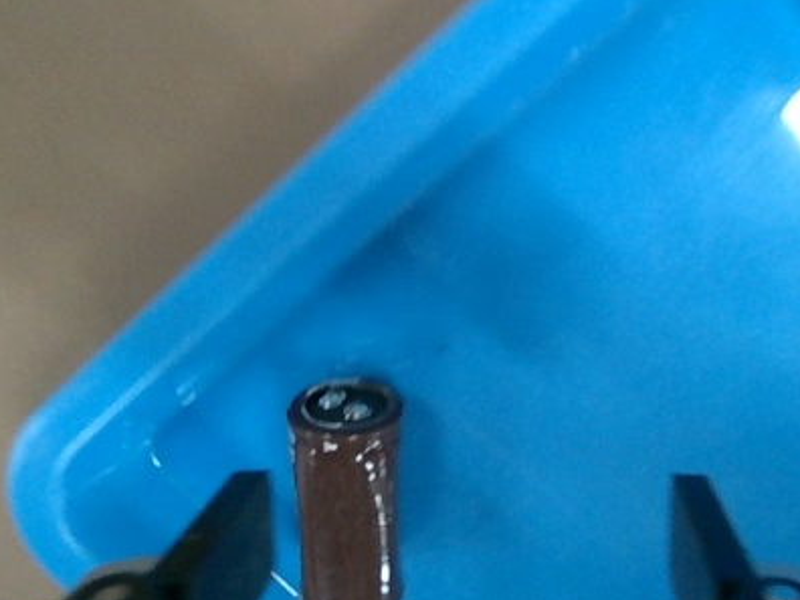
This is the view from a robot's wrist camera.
Judging by the wrist camera, the tool tip reaches alignment with the dark brown cylindrical electrolytic capacitor located at column 344, row 423 by moving up.
Laterally, the dark brown cylindrical electrolytic capacitor located at column 344, row 423 lies away from the gripper tips by 3.3 cm to the left.
The gripper's remaining advance to be level with the dark brown cylindrical electrolytic capacitor located at column 344, row 423 is 3.0 cm.
